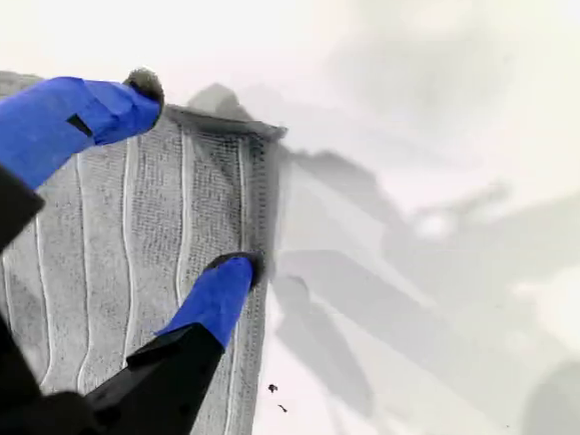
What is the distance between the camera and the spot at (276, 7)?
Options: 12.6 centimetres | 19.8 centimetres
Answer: 12.6 centimetres
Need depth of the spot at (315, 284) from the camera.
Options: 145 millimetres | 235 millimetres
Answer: 145 millimetres
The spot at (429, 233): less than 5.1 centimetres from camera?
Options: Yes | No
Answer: No
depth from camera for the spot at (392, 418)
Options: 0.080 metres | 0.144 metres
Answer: 0.144 metres
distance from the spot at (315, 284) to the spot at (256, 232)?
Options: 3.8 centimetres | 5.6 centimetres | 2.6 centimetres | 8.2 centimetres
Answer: 2.6 centimetres
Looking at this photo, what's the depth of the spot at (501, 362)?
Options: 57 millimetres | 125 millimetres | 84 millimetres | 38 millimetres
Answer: 125 millimetres
